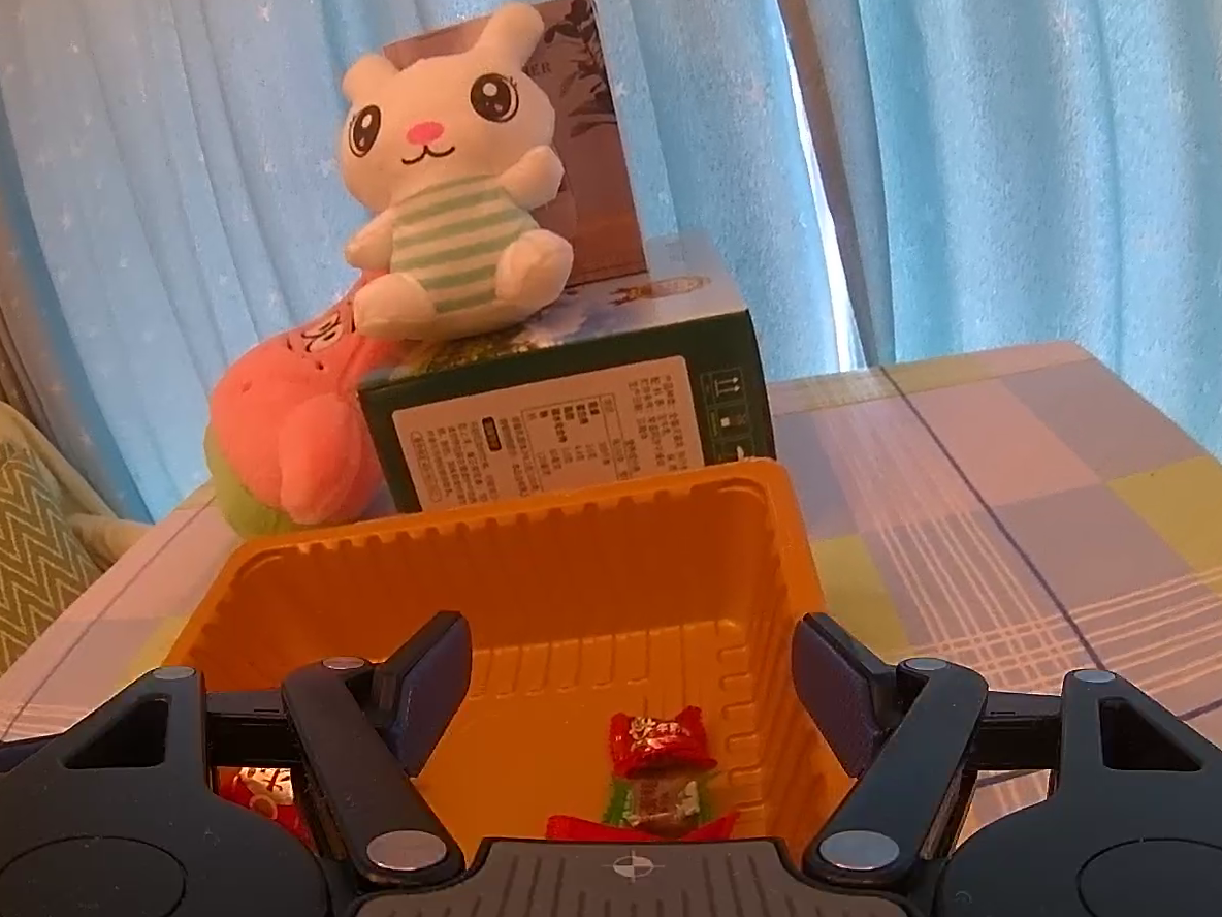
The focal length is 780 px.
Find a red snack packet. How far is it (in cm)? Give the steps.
Location: (642, 741)
Endpoints: (610, 746), (706, 736)
Size in pixels = sqrt((706 - 610)^2 + (746 - 736)^2) = 97 px
Actual size ≈ 3.6 cm
Distance from the camera = focal length * actual size / size in pixels = 780 * 3.6 / 97 = 28.9 cm
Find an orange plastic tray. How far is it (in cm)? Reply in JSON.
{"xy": [665, 593], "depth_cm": 33.5}
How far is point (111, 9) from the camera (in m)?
0.741
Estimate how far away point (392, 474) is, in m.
0.392
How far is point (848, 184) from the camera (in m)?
0.561
